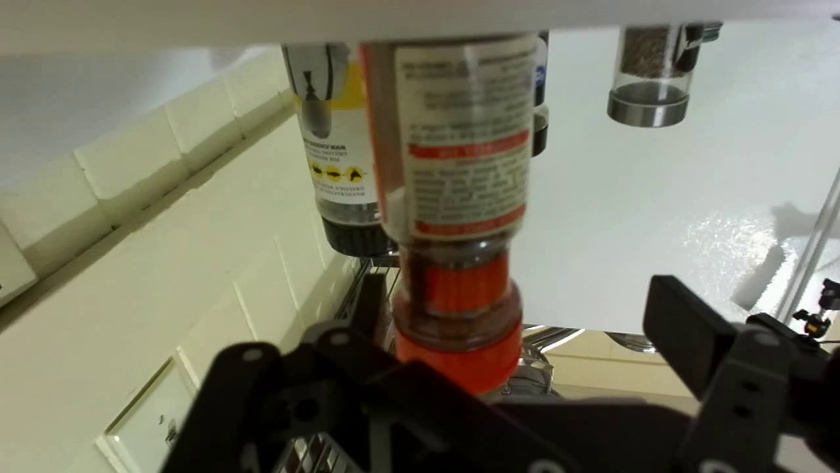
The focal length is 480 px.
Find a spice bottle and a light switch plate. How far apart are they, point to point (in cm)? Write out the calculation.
Spice bottle: at (657, 48), depth ≈ 25.7 cm
Light switch plate: at (141, 434), depth ≈ 34.5 cm
Gap in the image plane ≈ 40.6 cm
Depth gap = 34.5 − 25.7 = 8.8 cm
Total distance = √(gap in the image plane² + depth gap²) = √(40.6² + 8.8²) = 41.5 cm
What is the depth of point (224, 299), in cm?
42.4
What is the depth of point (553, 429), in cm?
8.7
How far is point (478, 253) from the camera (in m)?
0.124
